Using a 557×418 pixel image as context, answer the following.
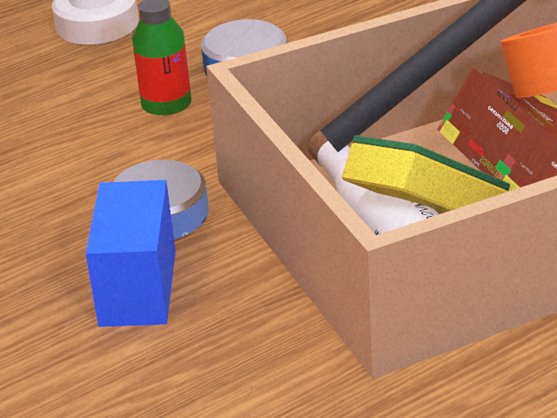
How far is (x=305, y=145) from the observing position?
4.503 ft

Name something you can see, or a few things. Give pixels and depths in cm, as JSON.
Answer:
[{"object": "bottle", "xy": [160, 60], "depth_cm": 143.4}]

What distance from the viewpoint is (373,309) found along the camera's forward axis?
3.627ft

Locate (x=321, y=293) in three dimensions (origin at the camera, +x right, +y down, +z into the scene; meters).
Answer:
(0.034, 0.066, 1.195)

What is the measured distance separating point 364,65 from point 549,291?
0.960 ft

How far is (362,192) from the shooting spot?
124.4 cm

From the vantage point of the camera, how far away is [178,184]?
51.54 inches

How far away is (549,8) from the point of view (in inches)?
55.54

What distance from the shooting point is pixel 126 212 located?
121.3 cm

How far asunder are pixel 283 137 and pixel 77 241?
0.735ft

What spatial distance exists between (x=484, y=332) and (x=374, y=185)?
0.141m

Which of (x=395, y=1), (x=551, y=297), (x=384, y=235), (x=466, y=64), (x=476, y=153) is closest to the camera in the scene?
(x=384, y=235)

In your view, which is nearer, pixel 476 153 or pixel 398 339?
pixel 398 339

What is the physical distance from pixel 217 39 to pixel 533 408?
56.9cm

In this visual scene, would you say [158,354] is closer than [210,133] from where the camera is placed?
Yes

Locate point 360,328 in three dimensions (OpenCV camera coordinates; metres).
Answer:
(0.061, 0.089, 1.135)

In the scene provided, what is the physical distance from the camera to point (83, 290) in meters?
1.254

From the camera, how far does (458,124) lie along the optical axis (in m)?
1.297
